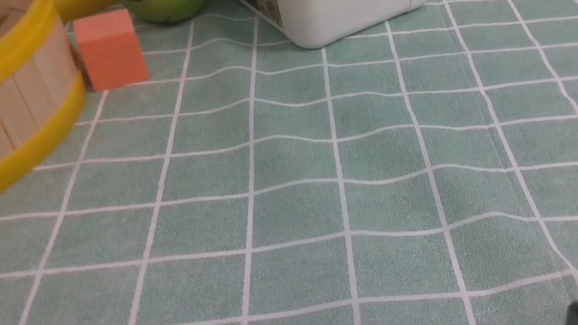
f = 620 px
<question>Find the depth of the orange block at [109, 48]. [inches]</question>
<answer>16.0</answer>
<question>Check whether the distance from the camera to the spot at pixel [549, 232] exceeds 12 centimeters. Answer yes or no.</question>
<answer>Yes</answer>
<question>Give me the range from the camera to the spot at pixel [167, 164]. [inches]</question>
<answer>13.9</answer>
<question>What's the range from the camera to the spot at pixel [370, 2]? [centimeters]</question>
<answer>42.9</answer>
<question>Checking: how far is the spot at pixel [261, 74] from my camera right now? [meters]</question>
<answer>0.415</answer>
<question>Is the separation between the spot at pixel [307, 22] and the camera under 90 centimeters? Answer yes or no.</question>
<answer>Yes</answer>
